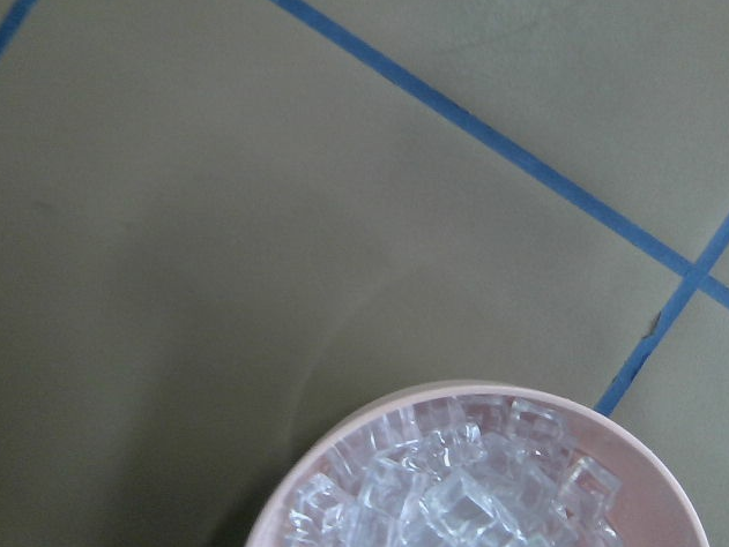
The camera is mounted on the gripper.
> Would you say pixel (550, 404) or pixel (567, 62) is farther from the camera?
Pixel (567, 62)
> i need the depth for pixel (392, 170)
30.3 centimetres
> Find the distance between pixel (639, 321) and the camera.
31.2 centimetres
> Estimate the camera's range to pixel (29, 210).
30.1 centimetres
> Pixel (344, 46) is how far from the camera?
29.8 centimetres
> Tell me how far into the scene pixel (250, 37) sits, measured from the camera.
29.8 centimetres
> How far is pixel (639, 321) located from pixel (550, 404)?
12.9 centimetres
